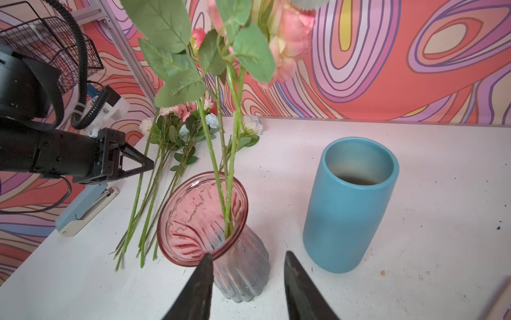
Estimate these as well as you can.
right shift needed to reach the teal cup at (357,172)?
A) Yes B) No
A)
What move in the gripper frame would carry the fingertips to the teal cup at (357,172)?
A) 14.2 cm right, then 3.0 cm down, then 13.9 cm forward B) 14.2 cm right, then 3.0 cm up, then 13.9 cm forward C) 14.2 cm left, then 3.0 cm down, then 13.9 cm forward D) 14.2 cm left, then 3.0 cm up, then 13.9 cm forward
A)
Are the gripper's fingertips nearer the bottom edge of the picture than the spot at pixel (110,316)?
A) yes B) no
B)
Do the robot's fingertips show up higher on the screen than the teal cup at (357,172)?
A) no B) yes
A)
